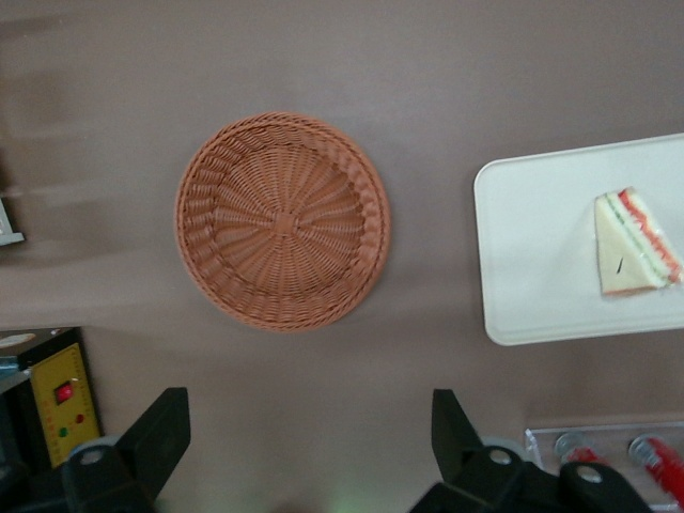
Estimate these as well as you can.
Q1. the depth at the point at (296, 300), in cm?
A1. 60.6 centimeters

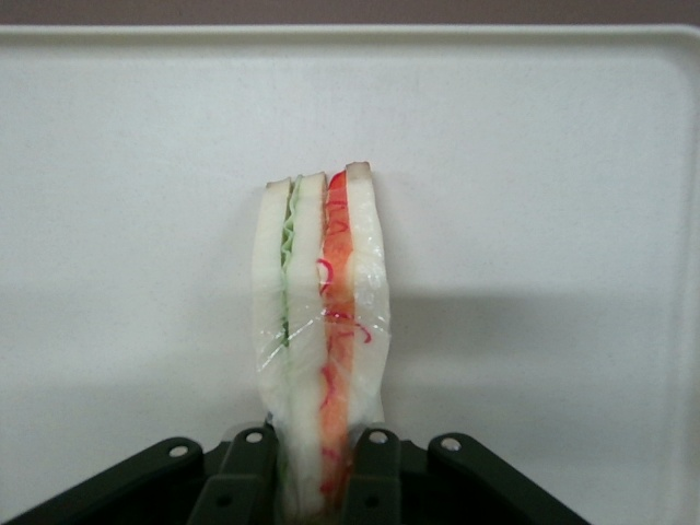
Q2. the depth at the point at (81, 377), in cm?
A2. 21.3 centimeters

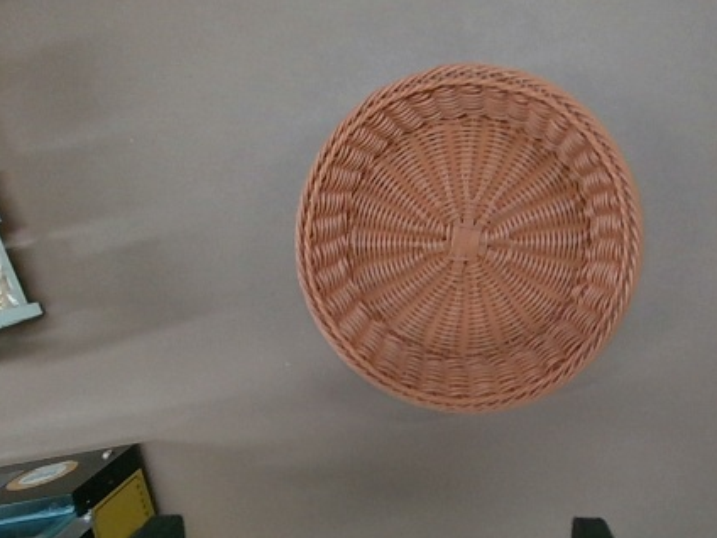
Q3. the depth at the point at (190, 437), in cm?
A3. 67.1 centimeters

